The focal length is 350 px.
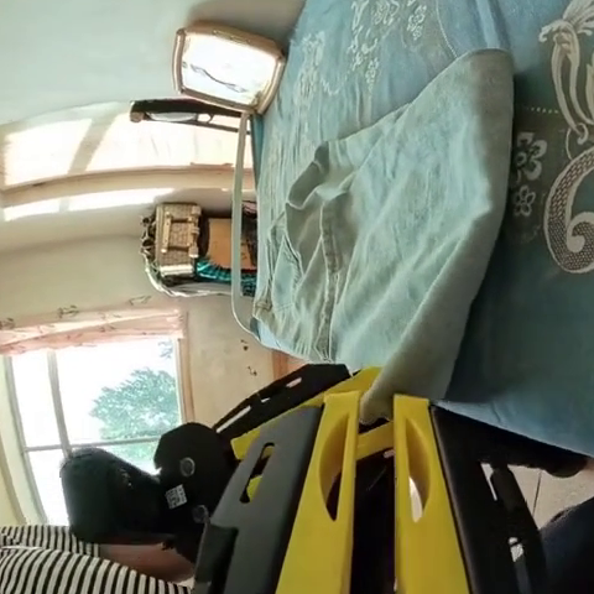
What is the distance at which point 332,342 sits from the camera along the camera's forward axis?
43.4 centimetres

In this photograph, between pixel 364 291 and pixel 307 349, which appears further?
pixel 307 349

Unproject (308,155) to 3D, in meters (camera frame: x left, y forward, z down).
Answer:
(-0.014, 0.716, -0.293)

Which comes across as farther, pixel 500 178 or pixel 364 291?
pixel 364 291

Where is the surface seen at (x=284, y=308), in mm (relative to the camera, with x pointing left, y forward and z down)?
(26, 711, 23)

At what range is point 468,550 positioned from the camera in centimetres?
5.1

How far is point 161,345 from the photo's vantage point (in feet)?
11.12

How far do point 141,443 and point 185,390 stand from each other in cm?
84.3

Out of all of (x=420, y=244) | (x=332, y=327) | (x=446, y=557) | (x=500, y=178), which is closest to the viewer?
(x=446, y=557)

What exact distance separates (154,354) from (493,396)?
358.5 centimetres

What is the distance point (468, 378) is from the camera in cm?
20.6

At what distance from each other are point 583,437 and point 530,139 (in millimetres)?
176

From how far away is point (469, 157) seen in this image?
18.9cm

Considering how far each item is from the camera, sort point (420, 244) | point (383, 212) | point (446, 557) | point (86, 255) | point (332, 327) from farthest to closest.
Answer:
point (86, 255) > point (332, 327) > point (383, 212) > point (420, 244) > point (446, 557)

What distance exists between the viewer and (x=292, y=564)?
0.182ft

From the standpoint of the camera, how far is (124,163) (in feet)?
7.02

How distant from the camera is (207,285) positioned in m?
2.84

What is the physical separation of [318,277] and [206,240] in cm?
235.6

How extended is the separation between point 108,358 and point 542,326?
12.447 feet

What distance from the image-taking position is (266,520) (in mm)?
66

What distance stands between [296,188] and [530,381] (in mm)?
503

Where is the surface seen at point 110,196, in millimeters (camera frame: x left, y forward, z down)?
(1315, 2362, -772)

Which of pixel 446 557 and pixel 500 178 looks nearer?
pixel 446 557
